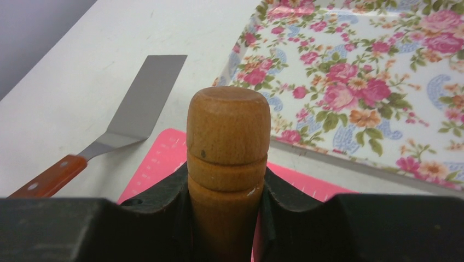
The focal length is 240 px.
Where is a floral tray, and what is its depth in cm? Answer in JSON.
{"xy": [352, 63], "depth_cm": 24.9}
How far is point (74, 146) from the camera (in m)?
0.313
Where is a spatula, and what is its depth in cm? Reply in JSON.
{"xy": [132, 123], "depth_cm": 30.3}
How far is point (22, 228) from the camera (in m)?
0.030
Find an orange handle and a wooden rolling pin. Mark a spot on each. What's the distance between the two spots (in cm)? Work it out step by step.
Orange handle: pixel (44, 185), depth ~ 20.6 cm
Wooden rolling pin: pixel (229, 114), depth ~ 7.1 cm
Offset across the image ~ 17.1 cm
Depth offset = 20.6 - 7.1 = 13.5 cm
Total distance = sqrt(offset across the image**2 + depth offset**2) = sqrt(17.1**2 + 13.5**2) = 21.8 cm
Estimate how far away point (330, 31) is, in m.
0.279
